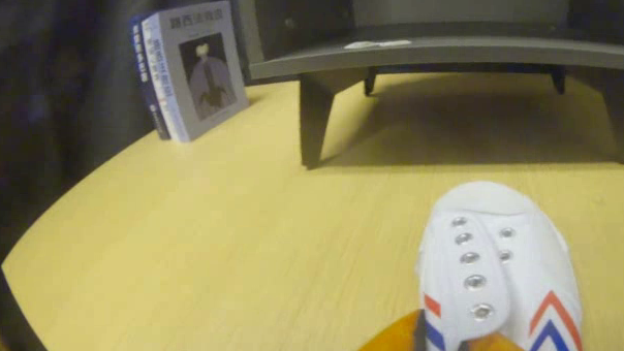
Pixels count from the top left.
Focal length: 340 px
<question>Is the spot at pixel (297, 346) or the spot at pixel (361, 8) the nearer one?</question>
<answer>the spot at pixel (297, 346)</answer>
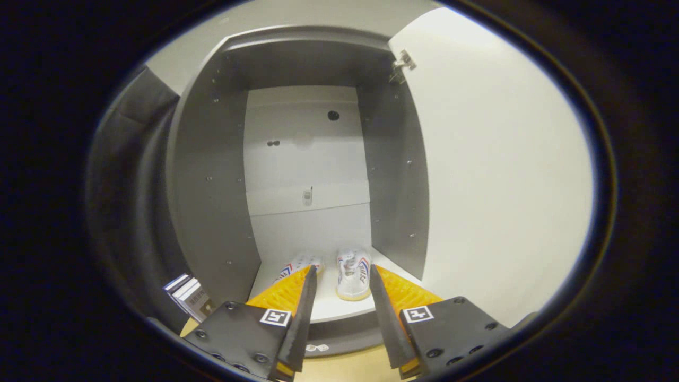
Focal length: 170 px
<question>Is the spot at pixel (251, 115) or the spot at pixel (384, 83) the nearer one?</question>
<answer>the spot at pixel (384, 83)</answer>
